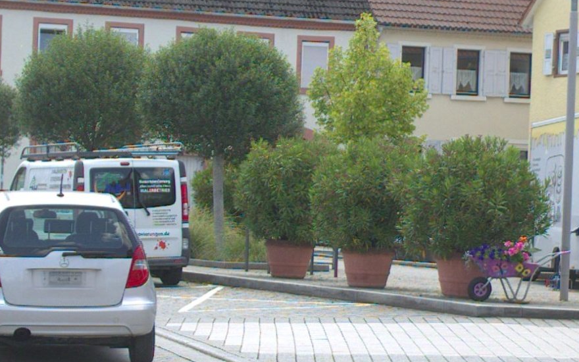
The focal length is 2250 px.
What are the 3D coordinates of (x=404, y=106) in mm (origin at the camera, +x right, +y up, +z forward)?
(3062, 1968, 59964)

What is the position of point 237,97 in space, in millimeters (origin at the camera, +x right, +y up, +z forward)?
(-926, 1495, 40486)

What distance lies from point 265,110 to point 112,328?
2077cm

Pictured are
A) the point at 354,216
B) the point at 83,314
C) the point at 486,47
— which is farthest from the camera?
the point at 486,47

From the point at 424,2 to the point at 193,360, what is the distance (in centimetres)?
5385

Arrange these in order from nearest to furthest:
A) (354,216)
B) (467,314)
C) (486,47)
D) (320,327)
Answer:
(320,327) < (467,314) < (354,216) < (486,47)

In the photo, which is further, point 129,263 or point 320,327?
point 320,327

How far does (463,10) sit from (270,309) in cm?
4708

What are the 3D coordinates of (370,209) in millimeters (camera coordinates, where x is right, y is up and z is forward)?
(1139, -402, 31861)

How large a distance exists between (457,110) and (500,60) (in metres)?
2.30

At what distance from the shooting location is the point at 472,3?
246 ft

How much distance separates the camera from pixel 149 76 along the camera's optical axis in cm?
4728

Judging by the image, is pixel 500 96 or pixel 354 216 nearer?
pixel 354 216

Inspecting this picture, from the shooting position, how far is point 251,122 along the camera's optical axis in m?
40.6

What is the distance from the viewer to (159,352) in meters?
20.4

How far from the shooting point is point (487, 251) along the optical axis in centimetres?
2894

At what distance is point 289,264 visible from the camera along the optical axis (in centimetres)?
3519

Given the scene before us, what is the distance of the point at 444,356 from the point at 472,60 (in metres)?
52.8

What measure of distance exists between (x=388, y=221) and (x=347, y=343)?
8.75 metres

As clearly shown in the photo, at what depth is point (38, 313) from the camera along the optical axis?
1984cm

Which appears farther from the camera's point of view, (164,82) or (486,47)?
(486,47)

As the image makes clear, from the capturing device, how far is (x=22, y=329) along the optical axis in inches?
781

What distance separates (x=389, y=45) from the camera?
60545 millimetres
